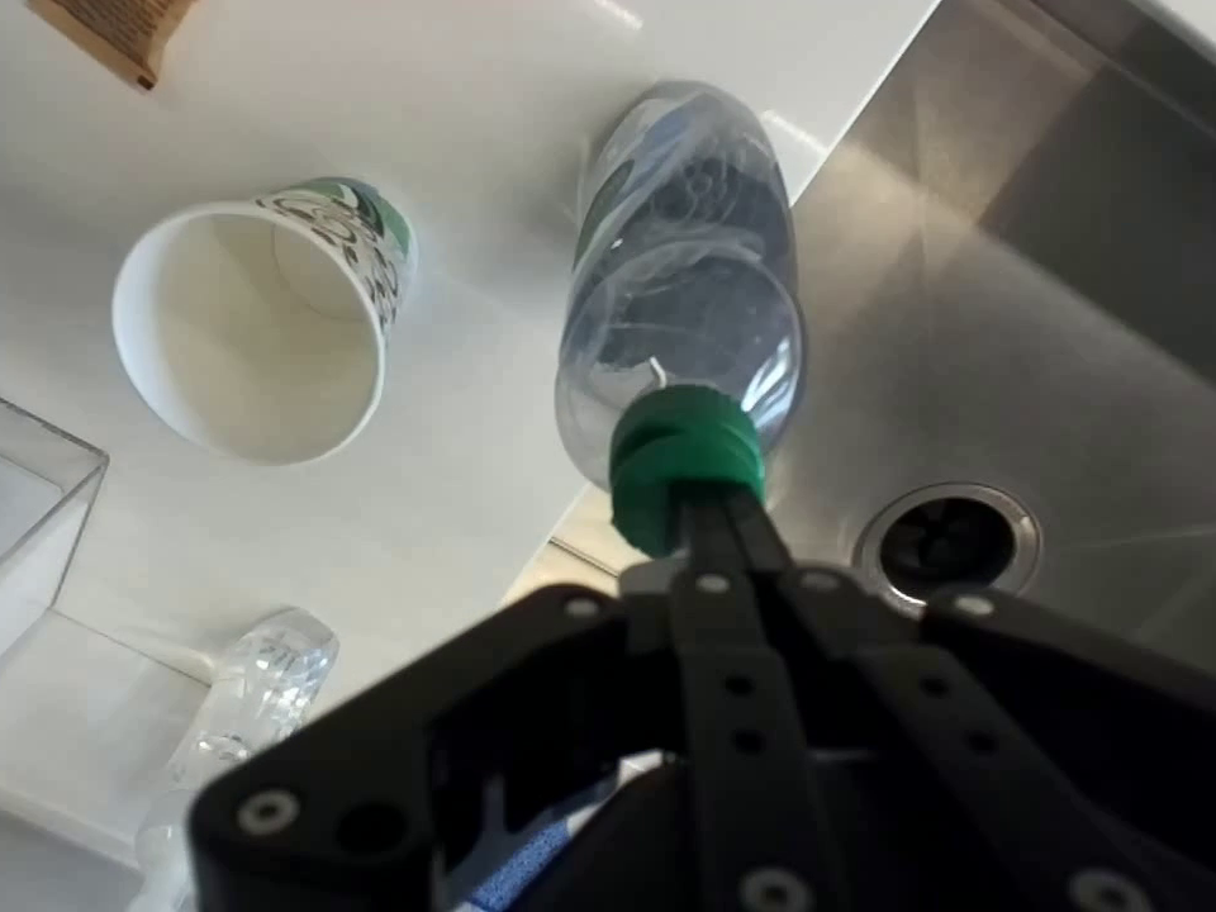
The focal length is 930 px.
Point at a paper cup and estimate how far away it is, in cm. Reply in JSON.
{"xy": [265, 283], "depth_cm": 38.0}
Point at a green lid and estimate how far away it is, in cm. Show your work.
Position in the image: (688, 435)
Endpoints: (612, 502), (748, 419)
Size in the image = √((748 - 612)² + (502 - 419)²) = 159 px
Actual size ≈ 3.1 cm
Depth = focal length · actual size / size in the image = 930 · 3.1 / 159 = 18.1 cm
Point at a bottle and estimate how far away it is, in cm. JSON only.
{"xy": [276, 663], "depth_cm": 48.2}
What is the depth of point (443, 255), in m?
0.391
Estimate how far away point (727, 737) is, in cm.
8.9
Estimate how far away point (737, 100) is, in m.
0.346
